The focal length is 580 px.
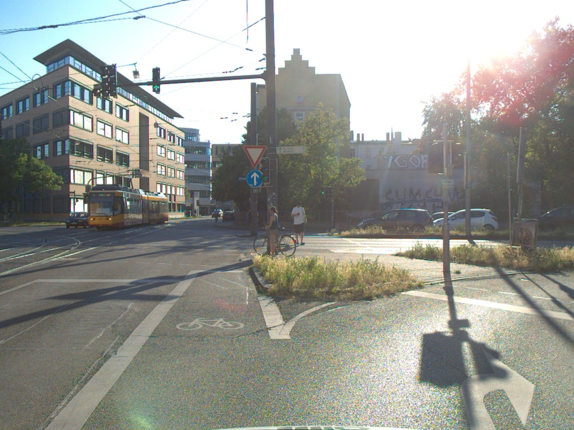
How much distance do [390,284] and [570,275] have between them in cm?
512

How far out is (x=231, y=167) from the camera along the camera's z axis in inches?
2128

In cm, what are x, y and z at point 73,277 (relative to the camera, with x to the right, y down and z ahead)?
(-457, 128, 1245)

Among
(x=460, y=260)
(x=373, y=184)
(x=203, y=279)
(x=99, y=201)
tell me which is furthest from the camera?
(x=373, y=184)

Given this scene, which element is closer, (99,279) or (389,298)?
(389,298)

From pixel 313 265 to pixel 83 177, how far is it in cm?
7026

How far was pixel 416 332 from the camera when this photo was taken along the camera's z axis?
23.3ft

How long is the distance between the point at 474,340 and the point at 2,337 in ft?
17.5

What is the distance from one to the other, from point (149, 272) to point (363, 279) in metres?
5.49

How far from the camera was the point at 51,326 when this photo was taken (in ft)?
23.6

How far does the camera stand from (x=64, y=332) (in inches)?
273

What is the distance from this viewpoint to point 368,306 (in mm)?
9079

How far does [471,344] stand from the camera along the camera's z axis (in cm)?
649

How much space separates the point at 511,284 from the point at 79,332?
8405 millimetres

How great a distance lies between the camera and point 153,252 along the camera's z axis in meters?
20.1

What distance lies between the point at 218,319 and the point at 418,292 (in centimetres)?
441

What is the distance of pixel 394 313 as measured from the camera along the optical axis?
8355mm

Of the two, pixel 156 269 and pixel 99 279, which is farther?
pixel 156 269

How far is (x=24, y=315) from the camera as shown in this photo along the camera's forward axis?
792cm

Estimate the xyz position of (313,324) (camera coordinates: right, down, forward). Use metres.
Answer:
(0.34, 1.34, 7.45)

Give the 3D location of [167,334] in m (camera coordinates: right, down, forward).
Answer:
(-1.43, 1.36, 6.95)

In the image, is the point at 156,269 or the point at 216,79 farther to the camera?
the point at 216,79

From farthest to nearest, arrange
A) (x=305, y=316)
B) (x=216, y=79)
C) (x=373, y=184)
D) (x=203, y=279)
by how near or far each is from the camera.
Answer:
1. (x=373, y=184)
2. (x=216, y=79)
3. (x=203, y=279)
4. (x=305, y=316)
